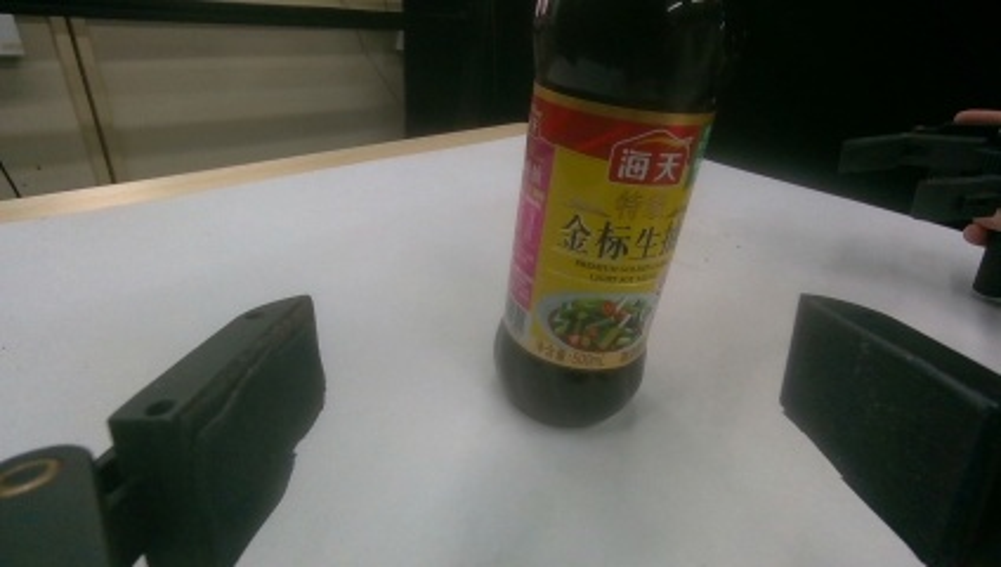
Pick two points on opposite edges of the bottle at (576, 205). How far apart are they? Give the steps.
Actual size ≈ 5.6 cm
Edge pixels: (519, 198), (681, 219)
Size in pixels = sqrt((681 - 519)^2 + (219 - 198)^2) = 163 px
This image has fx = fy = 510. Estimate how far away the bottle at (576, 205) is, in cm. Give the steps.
Depth = focal length * actual size / size in pixels = 510 * 5.6 / 163 = 17.5 cm
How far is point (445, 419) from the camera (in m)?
0.221
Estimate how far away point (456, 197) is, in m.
0.434
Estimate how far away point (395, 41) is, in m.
1.623
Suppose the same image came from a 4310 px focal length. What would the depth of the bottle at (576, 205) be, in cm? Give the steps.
Depth = focal length * actual size / size in pixels = 4310 * 5.6 / 163 = 148.1 cm
